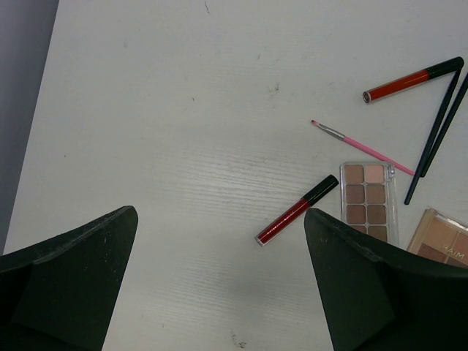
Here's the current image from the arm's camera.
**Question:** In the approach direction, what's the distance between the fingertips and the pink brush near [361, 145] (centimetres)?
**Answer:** 13.7

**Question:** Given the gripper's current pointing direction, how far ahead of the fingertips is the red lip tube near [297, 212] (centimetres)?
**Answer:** 7.8

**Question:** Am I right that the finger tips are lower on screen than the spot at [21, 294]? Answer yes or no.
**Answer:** No

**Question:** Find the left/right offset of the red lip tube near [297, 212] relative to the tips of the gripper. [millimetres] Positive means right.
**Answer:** +72

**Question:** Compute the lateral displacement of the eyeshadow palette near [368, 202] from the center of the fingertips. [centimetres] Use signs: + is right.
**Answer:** +14.6

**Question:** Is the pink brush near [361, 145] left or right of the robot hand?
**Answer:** right

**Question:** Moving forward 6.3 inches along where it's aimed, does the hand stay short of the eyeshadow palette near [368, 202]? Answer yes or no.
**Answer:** No

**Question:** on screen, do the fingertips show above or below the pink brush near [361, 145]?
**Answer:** Below

